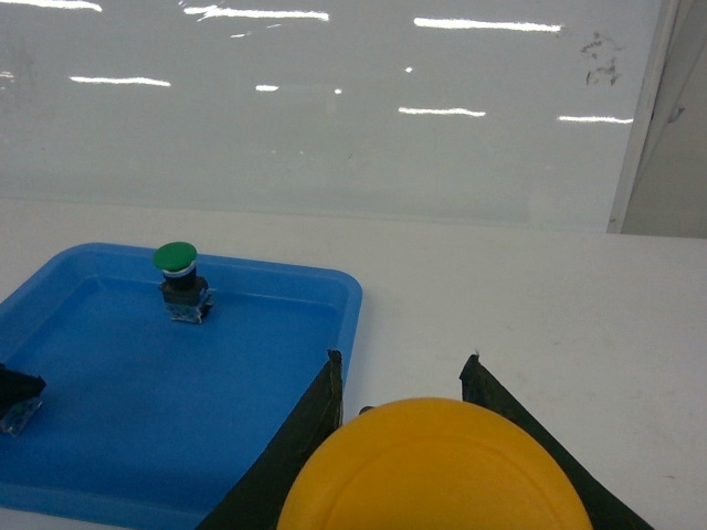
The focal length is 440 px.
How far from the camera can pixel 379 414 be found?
2.84 inches

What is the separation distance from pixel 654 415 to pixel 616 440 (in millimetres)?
49

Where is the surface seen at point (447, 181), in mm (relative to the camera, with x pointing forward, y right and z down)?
(590, 114, -130)

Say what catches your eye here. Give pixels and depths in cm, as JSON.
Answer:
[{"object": "yellow button", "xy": [436, 469], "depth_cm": 6.3}, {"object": "pale table", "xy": [530, 320], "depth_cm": 46.2}]

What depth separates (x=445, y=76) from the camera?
0.537 meters

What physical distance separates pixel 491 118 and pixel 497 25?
10.3cm

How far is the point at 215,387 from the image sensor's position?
0.379 meters

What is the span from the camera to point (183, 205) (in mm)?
626

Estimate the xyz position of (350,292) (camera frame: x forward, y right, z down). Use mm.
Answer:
(435, -11, 12)

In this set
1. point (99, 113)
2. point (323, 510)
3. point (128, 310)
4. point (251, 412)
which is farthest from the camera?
point (99, 113)

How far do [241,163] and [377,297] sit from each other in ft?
0.904

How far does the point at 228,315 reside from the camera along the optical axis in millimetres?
442

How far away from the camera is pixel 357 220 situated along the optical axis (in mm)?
595

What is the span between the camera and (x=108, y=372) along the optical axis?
0.387m

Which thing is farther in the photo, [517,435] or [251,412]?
[251,412]

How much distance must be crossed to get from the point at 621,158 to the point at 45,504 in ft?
2.213

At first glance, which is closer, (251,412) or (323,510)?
(323,510)

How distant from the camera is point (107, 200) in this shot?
630 millimetres
